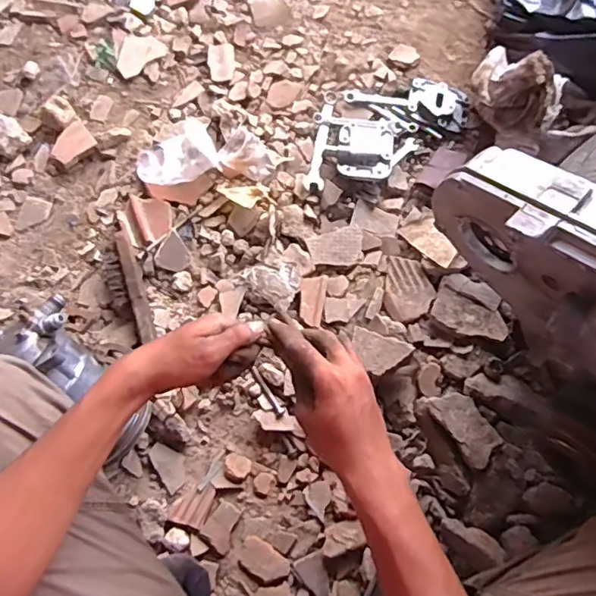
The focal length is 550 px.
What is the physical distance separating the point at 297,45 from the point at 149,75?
0.906 ft

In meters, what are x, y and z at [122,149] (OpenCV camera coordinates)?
(-0.293, -0.248, 0.921)

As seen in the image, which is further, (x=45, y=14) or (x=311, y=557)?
(x=45, y=14)

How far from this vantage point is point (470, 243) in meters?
0.618

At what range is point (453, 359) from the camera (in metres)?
0.831

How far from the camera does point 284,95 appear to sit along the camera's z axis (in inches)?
38.70

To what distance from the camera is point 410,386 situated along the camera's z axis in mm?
822

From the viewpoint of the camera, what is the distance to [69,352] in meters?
0.671

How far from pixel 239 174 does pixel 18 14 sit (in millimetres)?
525

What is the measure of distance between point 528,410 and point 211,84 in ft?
2.479

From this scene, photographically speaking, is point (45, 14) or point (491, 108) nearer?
point (491, 108)

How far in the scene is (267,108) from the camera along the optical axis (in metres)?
0.975

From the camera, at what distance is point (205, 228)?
0.897 metres

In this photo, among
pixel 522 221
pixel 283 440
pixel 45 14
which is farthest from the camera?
pixel 45 14

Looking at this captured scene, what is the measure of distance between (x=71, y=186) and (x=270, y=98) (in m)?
0.373

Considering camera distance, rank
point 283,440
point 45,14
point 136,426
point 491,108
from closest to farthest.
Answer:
point 136,426 < point 283,440 < point 491,108 < point 45,14

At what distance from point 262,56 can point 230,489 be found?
29.53 inches

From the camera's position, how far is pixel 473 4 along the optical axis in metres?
1.046

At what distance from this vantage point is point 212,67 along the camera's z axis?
98.9 cm

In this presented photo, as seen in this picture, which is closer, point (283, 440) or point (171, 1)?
point (283, 440)

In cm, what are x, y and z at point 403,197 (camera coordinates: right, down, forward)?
(17.7, -16.9, 92.9)

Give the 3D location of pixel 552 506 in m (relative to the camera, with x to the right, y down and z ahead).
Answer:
(0.349, 0.286, 0.757)

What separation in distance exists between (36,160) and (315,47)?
1.743 ft
